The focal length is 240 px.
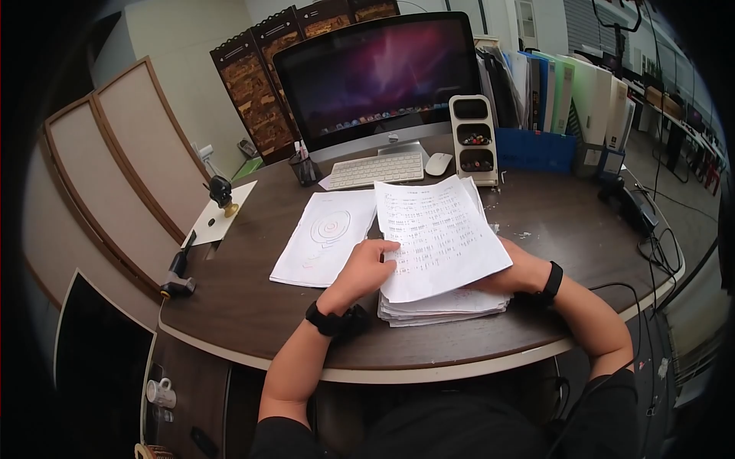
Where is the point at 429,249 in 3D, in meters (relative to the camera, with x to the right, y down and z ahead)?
(0.088, 0.023, 0.402)

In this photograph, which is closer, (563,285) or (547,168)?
(563,285)

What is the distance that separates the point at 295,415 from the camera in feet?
0.864

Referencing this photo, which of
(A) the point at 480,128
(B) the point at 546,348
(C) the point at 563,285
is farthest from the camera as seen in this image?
(A) the point at 480,128

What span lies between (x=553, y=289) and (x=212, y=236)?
93.7 cm

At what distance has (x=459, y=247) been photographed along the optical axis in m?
0.377

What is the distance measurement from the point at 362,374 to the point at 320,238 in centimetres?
32.1

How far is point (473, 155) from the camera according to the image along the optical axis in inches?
22.27

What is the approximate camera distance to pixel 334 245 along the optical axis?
51.6 centimetres

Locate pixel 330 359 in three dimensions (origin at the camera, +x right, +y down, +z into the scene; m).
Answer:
(-0.078, 0.201, 0.339)

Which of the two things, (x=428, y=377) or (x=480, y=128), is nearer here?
(x=428, y=377)

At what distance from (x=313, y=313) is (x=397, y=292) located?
0.422 feet

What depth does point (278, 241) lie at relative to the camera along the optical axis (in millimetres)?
567

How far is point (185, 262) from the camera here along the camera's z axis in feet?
2.051

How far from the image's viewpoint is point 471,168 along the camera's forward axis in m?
0.506

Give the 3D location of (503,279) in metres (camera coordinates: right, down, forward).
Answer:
(0.185, 0.064, 0.310)

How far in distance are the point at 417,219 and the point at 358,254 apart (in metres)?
0.177

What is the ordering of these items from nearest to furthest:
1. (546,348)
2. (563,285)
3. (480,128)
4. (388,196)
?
(563,285), (546,348), (388,196), (480,128)

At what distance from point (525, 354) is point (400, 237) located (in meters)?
0.310

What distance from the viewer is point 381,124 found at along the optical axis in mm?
953

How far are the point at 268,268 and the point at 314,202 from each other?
226mm

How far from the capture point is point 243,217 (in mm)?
703

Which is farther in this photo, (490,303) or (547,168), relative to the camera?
(547,168)
